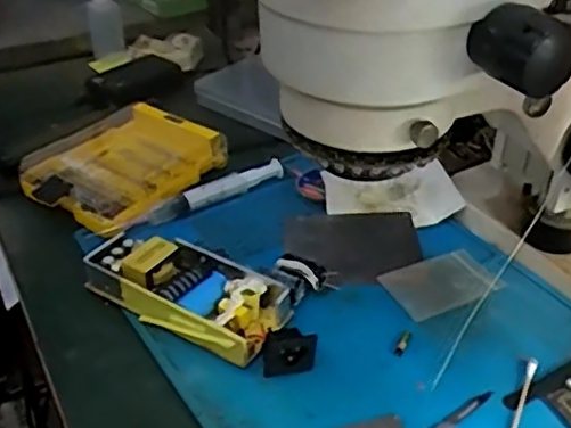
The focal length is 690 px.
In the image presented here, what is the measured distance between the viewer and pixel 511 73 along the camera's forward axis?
0.881 feet

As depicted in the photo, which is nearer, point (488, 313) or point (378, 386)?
point (378, 386)

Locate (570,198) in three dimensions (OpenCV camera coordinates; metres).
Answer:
(0.174, -0.009, 0.415)

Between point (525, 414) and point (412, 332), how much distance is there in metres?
0.083

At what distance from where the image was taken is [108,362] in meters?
0.414

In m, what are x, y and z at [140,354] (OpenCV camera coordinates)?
(-0.088, 0.085, 0.421)

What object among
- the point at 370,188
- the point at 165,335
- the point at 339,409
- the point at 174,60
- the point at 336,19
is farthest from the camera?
the point at 174,60

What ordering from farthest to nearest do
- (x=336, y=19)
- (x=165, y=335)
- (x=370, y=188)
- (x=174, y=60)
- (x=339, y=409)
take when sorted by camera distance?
(x=174, y=60)
(x=370, y=188)
(x=165, y=335)
(x=339, y=409)
(x=336, y=19)

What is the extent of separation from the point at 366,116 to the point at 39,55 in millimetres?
463

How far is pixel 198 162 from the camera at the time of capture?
1.818 ft

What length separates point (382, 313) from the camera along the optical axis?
1.451 ft

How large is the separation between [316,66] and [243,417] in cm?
19.9

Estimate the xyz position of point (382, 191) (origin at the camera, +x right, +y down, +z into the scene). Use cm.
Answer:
(7.6, -1.8, 54.1)

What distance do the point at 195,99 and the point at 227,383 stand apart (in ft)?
1.110

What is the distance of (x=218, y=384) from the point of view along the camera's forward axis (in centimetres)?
40.3

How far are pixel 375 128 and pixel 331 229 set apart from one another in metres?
0.209

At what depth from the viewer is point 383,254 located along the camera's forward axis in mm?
487

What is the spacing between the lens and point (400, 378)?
402 millimetres

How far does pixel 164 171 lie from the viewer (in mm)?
528

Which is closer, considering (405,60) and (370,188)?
(405,60)

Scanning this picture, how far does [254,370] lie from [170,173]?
19.1 cm

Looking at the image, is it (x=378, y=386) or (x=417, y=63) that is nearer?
(x=417, y=63)

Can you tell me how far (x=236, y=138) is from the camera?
0.597 meters
